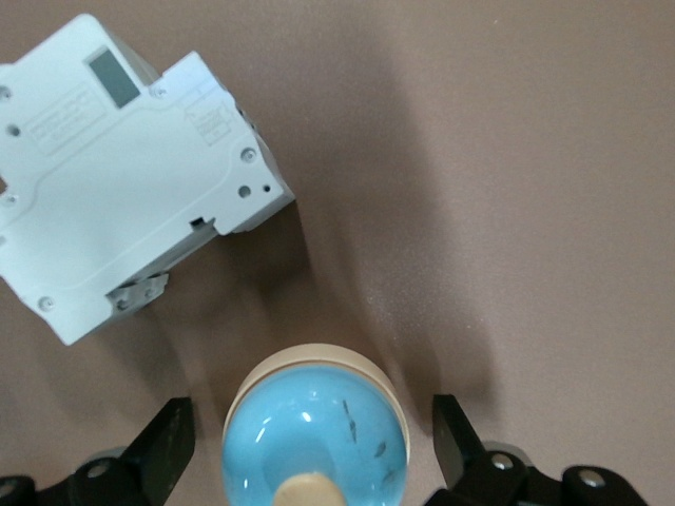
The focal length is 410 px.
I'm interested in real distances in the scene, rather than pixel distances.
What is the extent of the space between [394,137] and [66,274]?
0.350ft

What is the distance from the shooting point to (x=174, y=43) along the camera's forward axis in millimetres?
135

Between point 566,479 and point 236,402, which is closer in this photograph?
point 566,479

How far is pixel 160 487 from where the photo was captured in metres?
0.121

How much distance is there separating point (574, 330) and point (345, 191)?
0.316 feet

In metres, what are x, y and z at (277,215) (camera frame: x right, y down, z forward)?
(-0.021, -0.013, 0.141)

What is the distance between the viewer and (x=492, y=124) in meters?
0.139

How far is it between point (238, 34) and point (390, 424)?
133 millimetres

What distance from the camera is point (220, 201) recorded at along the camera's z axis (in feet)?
0.348

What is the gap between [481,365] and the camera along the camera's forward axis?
0.147 meters

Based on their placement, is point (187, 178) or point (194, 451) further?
point (194, 451)

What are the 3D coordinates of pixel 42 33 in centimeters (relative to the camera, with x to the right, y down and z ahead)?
(-9.9, -7.3, 13.4)

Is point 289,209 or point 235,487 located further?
point 289,209

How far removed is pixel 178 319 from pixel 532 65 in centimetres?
15.0

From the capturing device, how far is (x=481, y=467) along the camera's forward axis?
0.102m

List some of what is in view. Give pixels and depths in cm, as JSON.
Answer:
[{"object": "bell", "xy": [316, 436], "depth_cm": 11.0}]

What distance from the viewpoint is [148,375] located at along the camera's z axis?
5.71 inches

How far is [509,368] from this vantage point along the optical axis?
0.147 metres
